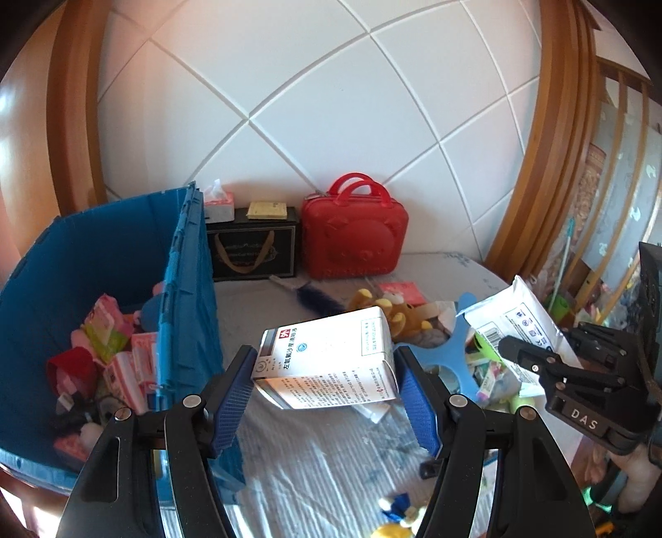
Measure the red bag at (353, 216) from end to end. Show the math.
Physical size: about 29.3 cm
Endpoints: (351, 173), (357, 275)
Size in pixels = sqrt((357 - 351)^2 + (275 - 173)^2) = 102 px
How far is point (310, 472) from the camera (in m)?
0.341
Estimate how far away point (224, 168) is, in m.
0.608
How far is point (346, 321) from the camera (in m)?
0.110
